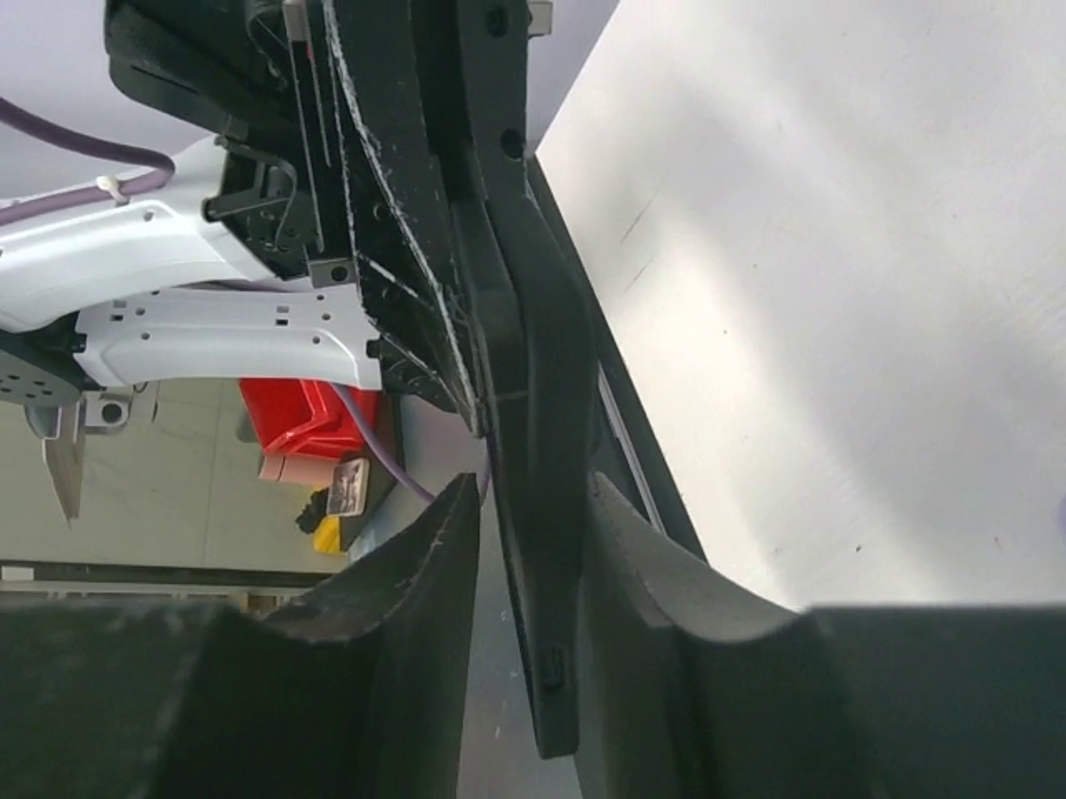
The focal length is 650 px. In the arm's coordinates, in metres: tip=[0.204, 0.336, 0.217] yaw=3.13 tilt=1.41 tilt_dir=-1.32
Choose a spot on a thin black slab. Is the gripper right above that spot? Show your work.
Thin black slab: pixel (548, 501)
Spot straight below the gripper: (977, 555)
Offset right in the picture ≈ 0.021 m (measured in the arm's xy plane; from this camera angle, the point appears left of the landing spot)
Offset up in the picture ≈ -0.010 m (measured in the arm's xy plane; from this camera angle, the point appears above the landing spot)
Picture right, in the arm's axes = (cos(yaw), sin(yaw)) = (cos(3.13), sin(3.13)) = (-1.000, 0.012)
Picture up, in the arm's axes = (-sin(yaw), cos(yaw)) = (-0.012, -1.000)
Move = offset right * picture right + offset up * picture up = 0.021 * (-1.000, 0.012) + (-0.010) * (-0.012, -1.000) = (-0.021, 0.010) m
New position = tip + move = (0.204, 0.336) + (-0.021, 0.010) = (0.183, 0.346) m
Distance to move = sqrt((-0.021)^2 + 0.010^2) = 0.023 m
Lined up (within 0.02 m)? 0.023 >= 0.02, so no
